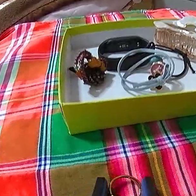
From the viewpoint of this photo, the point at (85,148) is 14.7cm away.
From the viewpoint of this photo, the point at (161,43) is 24.1cm away.
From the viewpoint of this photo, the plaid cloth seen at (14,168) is 13.8cm away.
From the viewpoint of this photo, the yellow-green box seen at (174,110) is 15.2cm away.
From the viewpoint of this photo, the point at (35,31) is 32.2cm away.
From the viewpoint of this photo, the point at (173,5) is 82.3cm away.
